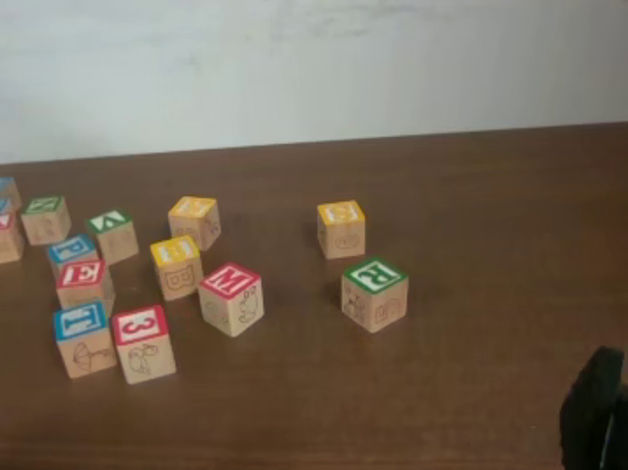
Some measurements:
the block seen at column 376, row 283 width	1.5 inches
depth at the block seen at column 376, row 283	13.6 inches
object width the wooden cube seen at column 83, row 337	1.2 inches
